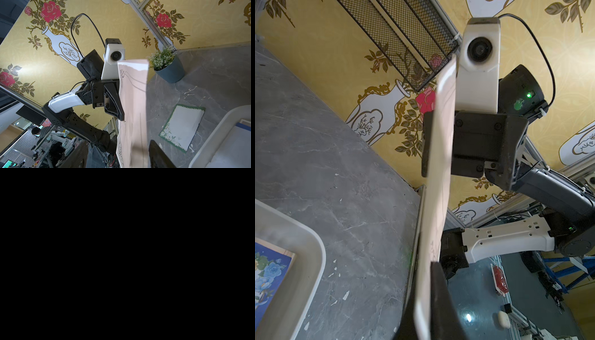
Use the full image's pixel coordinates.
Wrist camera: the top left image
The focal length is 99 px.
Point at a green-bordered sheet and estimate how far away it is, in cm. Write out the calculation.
Location: (183, 126)
Opposite edges: (172, 144), (194, 106)
Span in pixels = √((194 − 172)² + (144 − 106)²) = 44 px
Physical span ≈ 16.8 cm
Distance = focal length × physical span / span in pixels = 99 × 16.8 / 44 = 37.8 cm
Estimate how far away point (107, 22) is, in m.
0.666
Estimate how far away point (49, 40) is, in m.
0.630
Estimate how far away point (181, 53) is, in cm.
67.7
